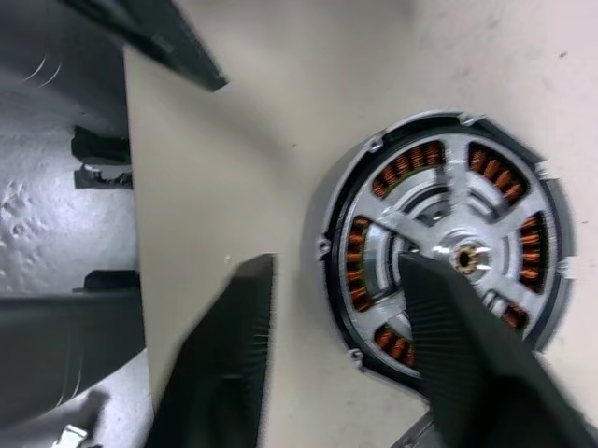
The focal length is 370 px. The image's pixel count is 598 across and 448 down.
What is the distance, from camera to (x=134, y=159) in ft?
0.40

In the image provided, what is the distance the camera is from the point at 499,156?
5.06 inches

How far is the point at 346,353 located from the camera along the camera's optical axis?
0.14 metres

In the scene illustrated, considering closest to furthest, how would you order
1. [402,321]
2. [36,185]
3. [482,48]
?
[402,321]
[482,48]
[36,185]

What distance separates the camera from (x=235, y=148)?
0.13 m

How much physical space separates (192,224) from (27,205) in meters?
0.85

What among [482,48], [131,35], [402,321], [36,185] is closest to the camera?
[131,35]

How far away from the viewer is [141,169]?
0.401ft

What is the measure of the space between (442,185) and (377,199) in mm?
23

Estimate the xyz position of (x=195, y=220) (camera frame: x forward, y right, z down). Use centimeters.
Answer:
(12.7, -3.5, -0.1)

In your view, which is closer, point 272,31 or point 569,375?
point 272,31

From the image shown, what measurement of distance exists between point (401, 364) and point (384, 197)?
0.06 metres

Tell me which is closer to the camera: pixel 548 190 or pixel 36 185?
pixel 548 190

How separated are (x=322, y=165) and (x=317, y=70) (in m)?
0.04

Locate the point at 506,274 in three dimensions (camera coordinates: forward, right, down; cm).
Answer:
(12.6, 7.2, 1.7)

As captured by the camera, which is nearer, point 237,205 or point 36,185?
point 237,205

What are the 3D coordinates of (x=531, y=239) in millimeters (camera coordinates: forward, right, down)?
(131, 84, 5)

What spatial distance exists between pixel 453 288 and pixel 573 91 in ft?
0.49

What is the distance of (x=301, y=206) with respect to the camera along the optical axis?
0.14 metres

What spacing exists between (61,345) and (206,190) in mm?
245

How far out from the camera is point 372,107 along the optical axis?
0.462ft

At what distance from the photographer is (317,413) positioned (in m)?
0.14

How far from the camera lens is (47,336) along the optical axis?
0.28 meters
